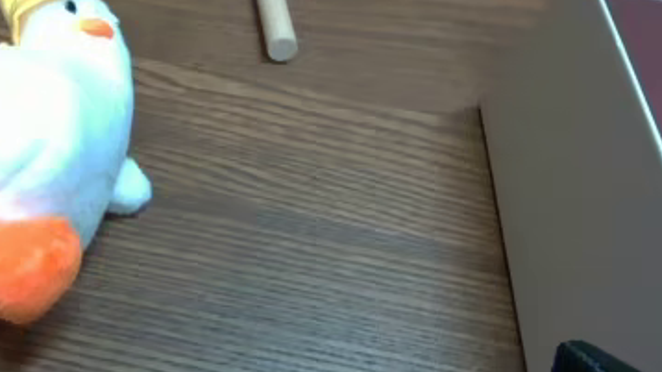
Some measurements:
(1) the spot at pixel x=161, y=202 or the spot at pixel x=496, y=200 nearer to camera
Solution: the spot at pixel x=161, y=202
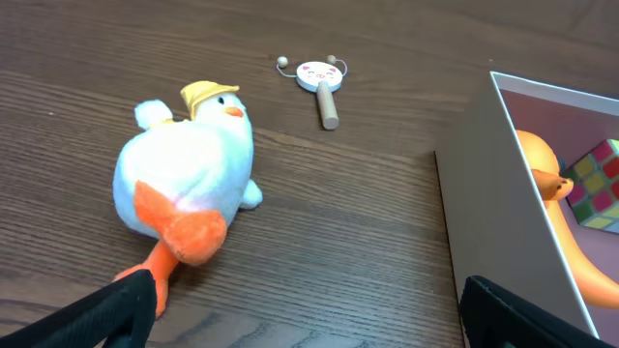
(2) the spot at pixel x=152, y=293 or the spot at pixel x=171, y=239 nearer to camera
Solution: the spot at pixel x=152, y=293
